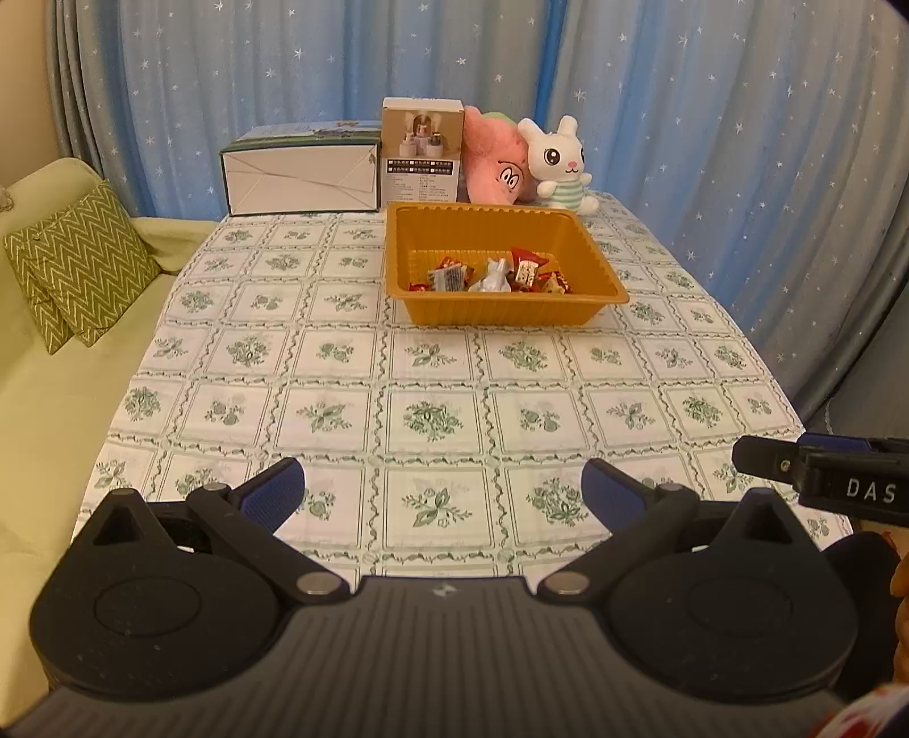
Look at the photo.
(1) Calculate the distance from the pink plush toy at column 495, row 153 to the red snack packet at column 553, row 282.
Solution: The actual distance between the pink plush toy at column 495, row 153 and the red snack packet at column 553, row 282 is close to 0.305 m.
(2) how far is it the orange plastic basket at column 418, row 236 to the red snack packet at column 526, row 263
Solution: The estimated distance from the red snack packet at column 526, row 263 to the orange plastic basket at column 418, row 236 is 0.160 m.
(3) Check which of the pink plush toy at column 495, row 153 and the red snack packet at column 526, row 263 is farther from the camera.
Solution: Of the pink plush toy at column 495, row 153 and the red snack packet at column 526, row 263, the camera is farther from the pink plush toy.
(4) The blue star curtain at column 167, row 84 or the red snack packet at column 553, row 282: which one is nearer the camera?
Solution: From the camera's viewpoint, the closer of the blue star curtain at column 167, row 84 and the red snack packet at column 553, row 282 is the red snack packet.
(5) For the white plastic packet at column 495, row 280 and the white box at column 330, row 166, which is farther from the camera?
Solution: Out of the white plastic packet at column 495, row 280 and the white box at column 330, row 166, the one further from the camera is the white box.
